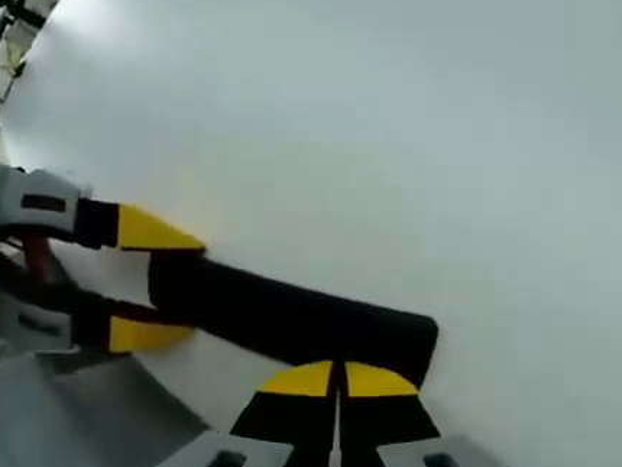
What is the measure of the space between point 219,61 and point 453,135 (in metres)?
0.15

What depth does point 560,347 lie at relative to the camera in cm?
10.7

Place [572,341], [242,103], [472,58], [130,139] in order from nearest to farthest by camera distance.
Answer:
[572,341], [472,58], [242,103], [130,139]

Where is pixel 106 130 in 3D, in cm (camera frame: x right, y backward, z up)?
(-16.8, -19.8, 7.9)

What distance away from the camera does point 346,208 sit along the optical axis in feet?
0.47

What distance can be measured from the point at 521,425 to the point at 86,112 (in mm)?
398

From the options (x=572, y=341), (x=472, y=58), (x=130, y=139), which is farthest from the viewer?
(x=130, y=139)

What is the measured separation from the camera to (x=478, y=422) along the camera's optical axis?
11.7cm

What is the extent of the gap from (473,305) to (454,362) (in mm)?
29

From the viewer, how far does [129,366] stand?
174 millimetres

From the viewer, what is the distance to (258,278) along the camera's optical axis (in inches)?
5.54

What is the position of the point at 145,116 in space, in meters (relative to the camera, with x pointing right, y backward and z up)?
(-0.120, -0.184, 0.081)

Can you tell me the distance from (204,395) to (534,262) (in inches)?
7.64

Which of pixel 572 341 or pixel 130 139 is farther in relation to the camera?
pixel 130 139

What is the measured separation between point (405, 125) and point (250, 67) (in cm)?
9.8

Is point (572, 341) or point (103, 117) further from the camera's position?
point (103, 117)

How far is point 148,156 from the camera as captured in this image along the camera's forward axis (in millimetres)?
180

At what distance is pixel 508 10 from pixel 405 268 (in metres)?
0.17

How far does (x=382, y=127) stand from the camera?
0.14 metres

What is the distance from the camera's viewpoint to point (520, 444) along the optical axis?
4.26 inches

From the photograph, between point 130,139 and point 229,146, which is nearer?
point 229,146

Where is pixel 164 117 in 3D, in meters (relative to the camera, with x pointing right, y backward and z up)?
(-0.100, -0.178, 0.075)

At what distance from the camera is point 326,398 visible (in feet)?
0.25
